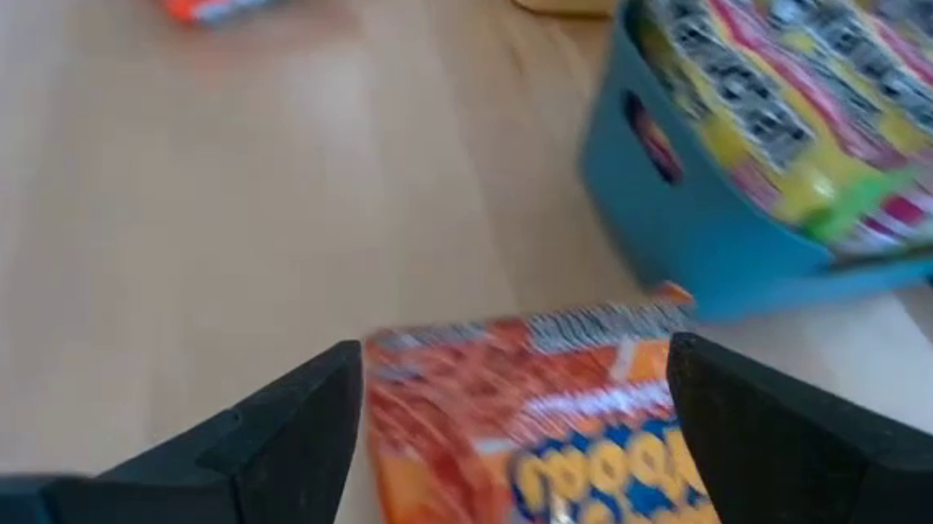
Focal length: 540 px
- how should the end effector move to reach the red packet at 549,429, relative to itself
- You'd move 0.7 in to the right, 1.6 in down and 1.5 in forward.
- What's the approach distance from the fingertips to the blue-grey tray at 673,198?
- Roughly 4.2 in.
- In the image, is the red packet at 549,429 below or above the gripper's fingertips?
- The red packet at 549,429 appears below the gripper's fingertips in the image.
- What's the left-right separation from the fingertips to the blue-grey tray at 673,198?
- Estimate: 2.8 in to the right.
